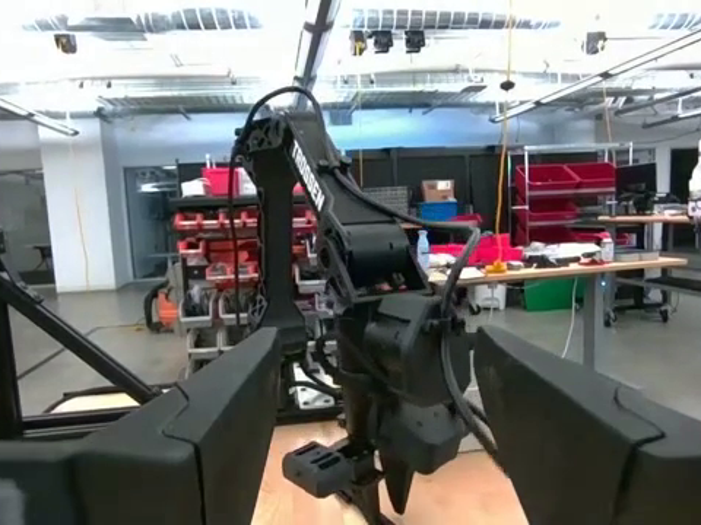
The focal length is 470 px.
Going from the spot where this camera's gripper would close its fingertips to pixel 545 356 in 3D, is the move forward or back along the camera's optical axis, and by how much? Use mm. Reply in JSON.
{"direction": "back", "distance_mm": 22}

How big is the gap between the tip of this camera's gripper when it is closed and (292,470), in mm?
319

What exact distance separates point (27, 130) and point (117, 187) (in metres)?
1.121

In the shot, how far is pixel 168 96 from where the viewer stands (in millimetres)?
4936

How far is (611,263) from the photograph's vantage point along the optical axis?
264.9 cm

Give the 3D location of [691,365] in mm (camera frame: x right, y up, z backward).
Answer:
(2256, -682, -3191)

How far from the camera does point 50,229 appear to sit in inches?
203.45

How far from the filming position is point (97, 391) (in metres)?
0.771

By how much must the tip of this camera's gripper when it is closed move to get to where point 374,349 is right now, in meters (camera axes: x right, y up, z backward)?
(0.012, -0.046, -0.244)

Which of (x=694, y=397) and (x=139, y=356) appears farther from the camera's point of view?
(x=139, y=356)

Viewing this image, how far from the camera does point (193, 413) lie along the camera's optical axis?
64mm

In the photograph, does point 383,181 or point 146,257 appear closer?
point 383,181

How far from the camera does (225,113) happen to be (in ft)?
17.741

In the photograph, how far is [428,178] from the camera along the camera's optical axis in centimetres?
470.6

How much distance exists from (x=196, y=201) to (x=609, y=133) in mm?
4888

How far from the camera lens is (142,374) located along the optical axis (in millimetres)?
3034

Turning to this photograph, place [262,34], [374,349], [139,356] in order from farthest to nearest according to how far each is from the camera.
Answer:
[262,34]
[139,356]
[374,349]

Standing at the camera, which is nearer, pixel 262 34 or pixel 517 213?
pixel 262 34

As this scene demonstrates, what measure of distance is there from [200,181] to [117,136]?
142.91 inches

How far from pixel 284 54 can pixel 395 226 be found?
172.97 inches

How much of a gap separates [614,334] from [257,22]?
385.3cm

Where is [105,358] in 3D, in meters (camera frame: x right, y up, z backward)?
(-0.325, -0.127, -0.609)

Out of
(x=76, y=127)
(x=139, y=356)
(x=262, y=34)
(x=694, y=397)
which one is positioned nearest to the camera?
(x=694, y=397)

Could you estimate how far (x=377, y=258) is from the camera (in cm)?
39.3

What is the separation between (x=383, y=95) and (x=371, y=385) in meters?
5.259

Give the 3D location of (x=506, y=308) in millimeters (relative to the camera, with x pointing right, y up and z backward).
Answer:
(1505, -447, -4646)

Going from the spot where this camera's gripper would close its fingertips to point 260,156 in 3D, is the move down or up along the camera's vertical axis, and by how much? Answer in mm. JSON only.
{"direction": "up", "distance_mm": 144}
